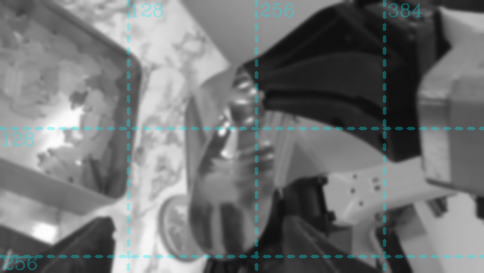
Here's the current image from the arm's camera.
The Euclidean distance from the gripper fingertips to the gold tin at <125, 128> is 13 in.
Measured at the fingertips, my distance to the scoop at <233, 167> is 3 in.
